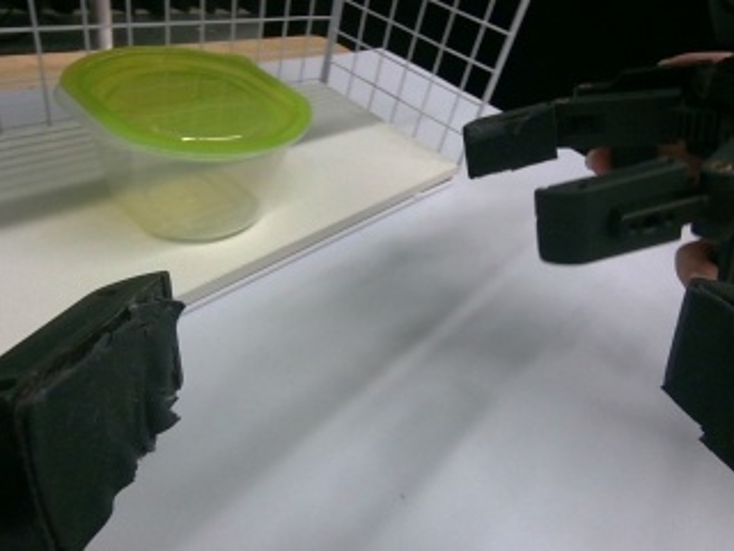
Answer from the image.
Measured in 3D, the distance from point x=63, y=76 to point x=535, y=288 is 28 cm.
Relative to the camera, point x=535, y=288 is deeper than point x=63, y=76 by 11 cm.
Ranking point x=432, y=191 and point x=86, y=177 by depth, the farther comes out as point x=432, y=191.
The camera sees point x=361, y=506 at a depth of 19 cm.
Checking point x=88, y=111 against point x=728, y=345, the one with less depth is point x=728, y=345.
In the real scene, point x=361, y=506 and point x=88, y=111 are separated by 19 cm, point to point.
